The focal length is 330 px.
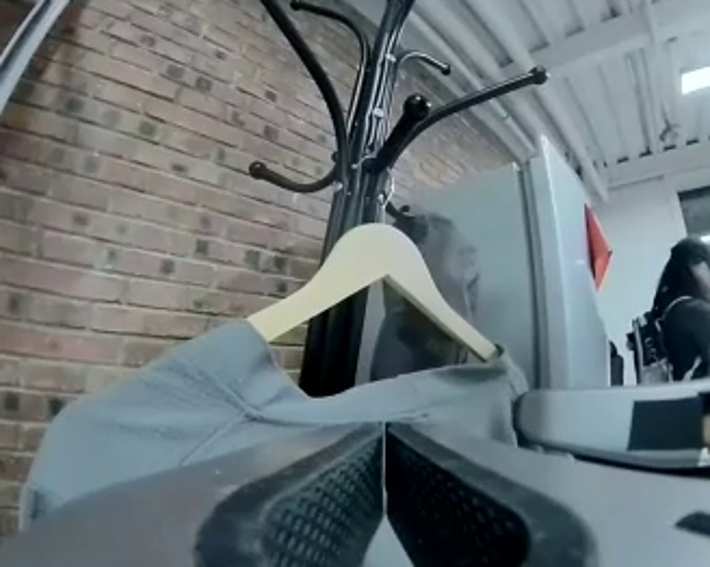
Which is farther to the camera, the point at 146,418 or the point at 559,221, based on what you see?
the point at 559,221

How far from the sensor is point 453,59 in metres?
1.302

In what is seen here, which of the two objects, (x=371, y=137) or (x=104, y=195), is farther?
(x=104, y=195)

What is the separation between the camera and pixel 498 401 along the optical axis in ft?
1.052

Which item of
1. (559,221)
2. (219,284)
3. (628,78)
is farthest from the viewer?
(628,78)

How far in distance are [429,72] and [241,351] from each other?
1.735 metres

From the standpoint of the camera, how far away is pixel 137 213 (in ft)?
1.989

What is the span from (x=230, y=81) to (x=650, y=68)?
2.542 m

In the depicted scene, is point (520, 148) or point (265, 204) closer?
point (265, 204)

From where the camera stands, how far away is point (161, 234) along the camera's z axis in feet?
2.088

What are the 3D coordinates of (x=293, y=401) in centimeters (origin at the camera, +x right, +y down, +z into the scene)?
(-4.1, 7.8, 21.0)

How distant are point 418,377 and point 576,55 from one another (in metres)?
2.100

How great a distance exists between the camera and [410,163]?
1.235 m

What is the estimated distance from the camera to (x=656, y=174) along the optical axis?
2298 millimetres

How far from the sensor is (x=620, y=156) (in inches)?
97.47

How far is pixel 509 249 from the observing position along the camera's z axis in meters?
0.500

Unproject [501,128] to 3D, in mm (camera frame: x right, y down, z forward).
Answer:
(955, -1014, 1882)

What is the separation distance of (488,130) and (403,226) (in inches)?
73.25

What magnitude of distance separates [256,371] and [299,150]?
0.823 m

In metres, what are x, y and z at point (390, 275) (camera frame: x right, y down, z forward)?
(0.030, -0.006, 0.271)

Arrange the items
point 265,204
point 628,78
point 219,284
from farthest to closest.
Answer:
point 628,78, point 265,204, point 219,284

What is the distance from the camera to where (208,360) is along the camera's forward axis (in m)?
0.179

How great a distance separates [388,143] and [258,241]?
0.585 m
